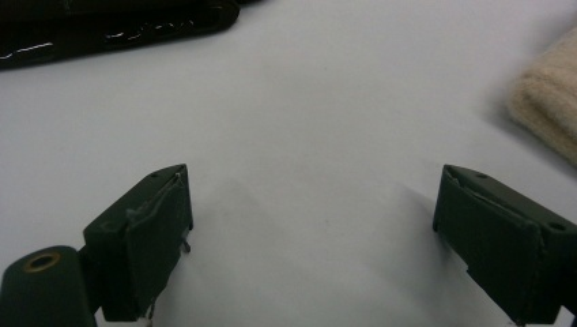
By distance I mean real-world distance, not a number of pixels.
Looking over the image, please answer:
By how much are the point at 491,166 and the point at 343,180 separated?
63 mm

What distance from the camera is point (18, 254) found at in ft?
0.334

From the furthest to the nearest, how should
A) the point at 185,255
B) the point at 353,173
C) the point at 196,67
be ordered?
the point at 196,67 → the point at 353,173 → the point at 185,255

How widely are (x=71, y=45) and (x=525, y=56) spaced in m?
0.228

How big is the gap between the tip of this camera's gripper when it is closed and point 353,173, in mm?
18

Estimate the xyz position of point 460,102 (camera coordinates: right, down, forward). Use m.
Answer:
(0.079, -0.028, 0.135)

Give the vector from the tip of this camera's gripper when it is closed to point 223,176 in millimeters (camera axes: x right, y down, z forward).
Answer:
(-34, -1, 6)

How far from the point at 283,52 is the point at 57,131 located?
0.107 m

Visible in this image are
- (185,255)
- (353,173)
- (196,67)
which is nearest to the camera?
(185,255)

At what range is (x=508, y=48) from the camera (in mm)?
151

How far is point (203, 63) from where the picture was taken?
0.144 m

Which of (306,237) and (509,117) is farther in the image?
(509,117)

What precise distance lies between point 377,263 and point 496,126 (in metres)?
0.084

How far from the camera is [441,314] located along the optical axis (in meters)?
0.098

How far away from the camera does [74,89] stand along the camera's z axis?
13.6 cm

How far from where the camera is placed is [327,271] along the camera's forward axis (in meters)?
0.101

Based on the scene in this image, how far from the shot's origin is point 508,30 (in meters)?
0.157

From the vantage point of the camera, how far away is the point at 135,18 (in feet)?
0.490

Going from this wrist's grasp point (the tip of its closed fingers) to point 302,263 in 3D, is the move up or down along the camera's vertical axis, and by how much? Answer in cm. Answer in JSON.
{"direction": "down", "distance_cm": 2.8}

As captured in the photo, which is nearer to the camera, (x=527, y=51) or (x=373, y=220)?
(x=373, y=220)

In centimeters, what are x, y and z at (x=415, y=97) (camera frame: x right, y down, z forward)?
(5.9, -3.0, 13.6)

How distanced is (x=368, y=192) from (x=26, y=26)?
0.574 feet

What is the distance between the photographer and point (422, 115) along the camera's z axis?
131mm

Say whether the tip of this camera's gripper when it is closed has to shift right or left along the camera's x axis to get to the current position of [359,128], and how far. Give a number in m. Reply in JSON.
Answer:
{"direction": "right", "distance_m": 0.022}

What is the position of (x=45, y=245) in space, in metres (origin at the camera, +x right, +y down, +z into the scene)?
(-0.085, 0.029, 0.103)

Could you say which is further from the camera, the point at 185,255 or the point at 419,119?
the point at 419,119
